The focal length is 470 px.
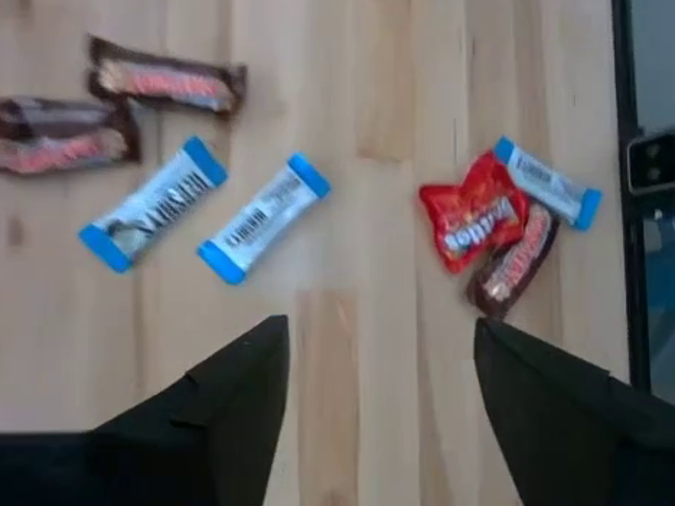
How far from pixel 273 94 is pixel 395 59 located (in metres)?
0.10

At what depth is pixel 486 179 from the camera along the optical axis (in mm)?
331

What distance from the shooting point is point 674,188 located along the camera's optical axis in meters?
0.34

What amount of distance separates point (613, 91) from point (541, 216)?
0.487 feet

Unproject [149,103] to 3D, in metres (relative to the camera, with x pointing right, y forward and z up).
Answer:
(-0.119, 0.295, 0.095)

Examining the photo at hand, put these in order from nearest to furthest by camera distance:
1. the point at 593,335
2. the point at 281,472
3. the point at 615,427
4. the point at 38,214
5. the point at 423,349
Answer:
1. the point at 615,427
2. the point at 38,214
3. the point at 281,472
4. the point at 423,349
5. the point at 593,335

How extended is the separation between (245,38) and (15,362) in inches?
9.99

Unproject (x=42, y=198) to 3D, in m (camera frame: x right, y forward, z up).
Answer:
(-0.181, 0.287, 0.034)

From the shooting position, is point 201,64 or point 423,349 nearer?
point 201,64

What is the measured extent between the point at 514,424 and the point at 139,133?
278 mm

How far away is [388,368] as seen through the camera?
0.33 meters

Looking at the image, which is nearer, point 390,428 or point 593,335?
point 390,428

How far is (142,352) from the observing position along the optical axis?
294 mm

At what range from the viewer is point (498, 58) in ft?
1.21

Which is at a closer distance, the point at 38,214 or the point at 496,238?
the point at 38,214

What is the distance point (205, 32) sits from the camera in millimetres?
316

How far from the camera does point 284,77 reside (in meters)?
0.33

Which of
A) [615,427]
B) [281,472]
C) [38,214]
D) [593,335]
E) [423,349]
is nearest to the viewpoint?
[615,427]

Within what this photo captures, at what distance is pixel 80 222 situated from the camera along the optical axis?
0.953ft

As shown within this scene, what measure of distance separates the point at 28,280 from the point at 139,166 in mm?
96

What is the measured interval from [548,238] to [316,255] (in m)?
0.17

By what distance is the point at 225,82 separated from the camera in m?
0.30

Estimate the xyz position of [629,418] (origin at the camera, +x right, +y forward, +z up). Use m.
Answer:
(0.039, 0.061, -0.022)
